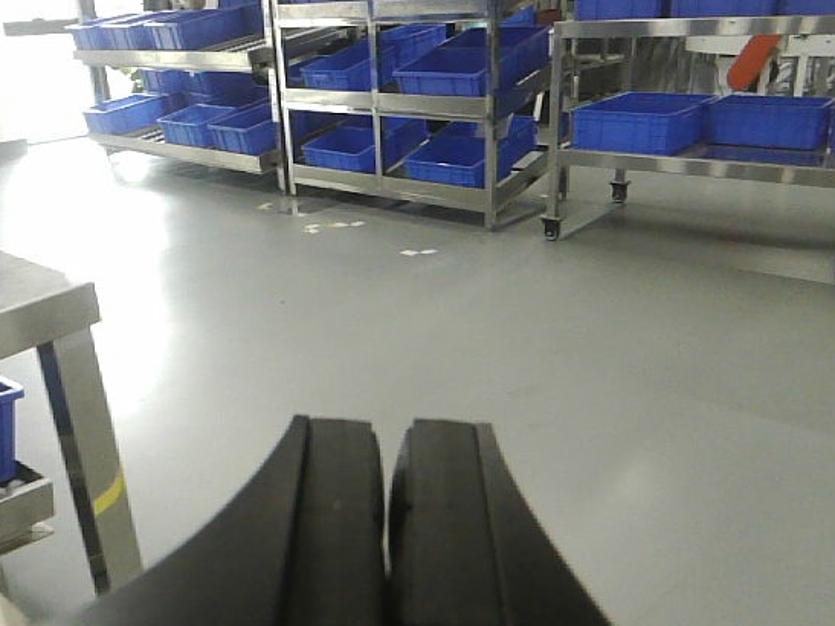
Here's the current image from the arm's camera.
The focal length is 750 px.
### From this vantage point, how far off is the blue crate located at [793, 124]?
280.1 centimetres

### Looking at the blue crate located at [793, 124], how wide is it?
18.6 centimetres

